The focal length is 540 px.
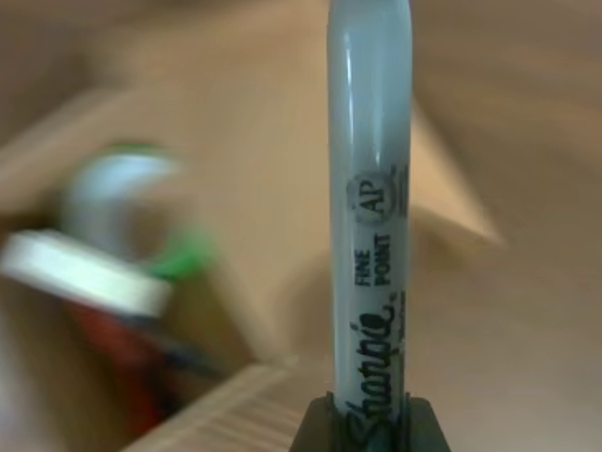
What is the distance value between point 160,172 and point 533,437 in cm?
33.3

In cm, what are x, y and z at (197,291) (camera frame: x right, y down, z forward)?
(-7.5, 4.8, 41.2)

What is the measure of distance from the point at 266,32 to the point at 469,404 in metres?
0.314

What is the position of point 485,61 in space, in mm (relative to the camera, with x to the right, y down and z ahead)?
(136, -121, 378)

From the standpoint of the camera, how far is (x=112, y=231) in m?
0.431

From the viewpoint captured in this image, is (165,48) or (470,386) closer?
(470,386)

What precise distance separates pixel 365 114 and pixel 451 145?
32.9 cm

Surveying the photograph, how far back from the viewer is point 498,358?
0.356 meters

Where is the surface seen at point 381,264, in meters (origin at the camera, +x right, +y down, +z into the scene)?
(0.011, 0.005, 0.073)

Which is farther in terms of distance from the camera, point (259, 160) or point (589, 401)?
point (259, 160)

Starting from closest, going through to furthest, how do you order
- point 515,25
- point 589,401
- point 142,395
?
point 589,401
point 515,25
point 142,395

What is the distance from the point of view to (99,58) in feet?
1.475

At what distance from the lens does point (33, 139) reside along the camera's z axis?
45.5cm

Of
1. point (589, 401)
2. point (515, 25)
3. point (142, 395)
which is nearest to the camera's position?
point (589, 401)

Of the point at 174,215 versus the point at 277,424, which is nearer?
the point at 277,424

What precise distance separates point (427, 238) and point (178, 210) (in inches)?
7.42

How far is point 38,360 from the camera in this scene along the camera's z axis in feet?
1.422

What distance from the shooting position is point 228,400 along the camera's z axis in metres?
0.397

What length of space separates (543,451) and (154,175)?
34.6cm

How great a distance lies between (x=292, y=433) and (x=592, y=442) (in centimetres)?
20.7

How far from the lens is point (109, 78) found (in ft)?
1.463

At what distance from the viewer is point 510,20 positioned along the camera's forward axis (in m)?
0.377

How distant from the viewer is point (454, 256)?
1.214ft
